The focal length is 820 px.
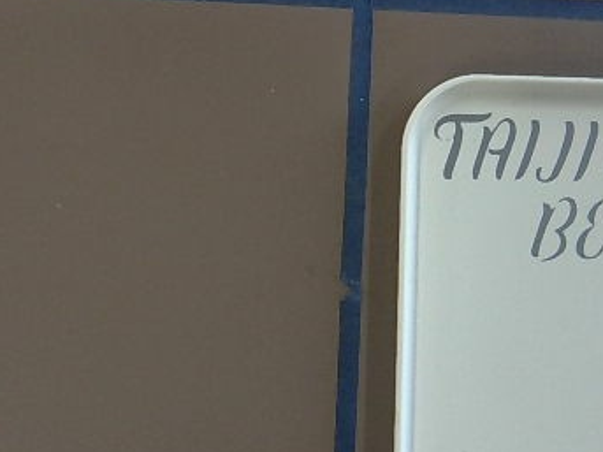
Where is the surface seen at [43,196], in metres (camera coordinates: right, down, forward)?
(-0.118, -0.014, 0.371)

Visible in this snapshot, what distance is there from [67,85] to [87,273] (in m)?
0.087

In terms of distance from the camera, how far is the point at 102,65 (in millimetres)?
368

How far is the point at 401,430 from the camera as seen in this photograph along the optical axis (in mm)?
385

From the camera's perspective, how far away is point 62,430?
38.2 cm

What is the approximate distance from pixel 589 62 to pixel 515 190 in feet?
0.232

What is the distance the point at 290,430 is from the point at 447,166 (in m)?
0.143

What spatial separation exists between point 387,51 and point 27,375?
0.224 meters

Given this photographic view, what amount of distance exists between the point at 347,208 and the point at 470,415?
0.113 m

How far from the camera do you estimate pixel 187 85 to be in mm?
372

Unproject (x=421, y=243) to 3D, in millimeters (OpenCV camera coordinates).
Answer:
(56, 8, 386)

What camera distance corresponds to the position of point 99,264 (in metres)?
0.376

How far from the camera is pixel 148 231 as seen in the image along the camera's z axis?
1.237 feet

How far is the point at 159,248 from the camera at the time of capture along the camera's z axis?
37.8 cm

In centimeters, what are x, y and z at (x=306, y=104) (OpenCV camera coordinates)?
(0.2, -5.6, 37.8)

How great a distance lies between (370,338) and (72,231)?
14.7 cm

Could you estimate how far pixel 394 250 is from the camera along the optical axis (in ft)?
1.271

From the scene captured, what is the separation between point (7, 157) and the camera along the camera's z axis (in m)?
0.368

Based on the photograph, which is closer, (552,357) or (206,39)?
(206,39)
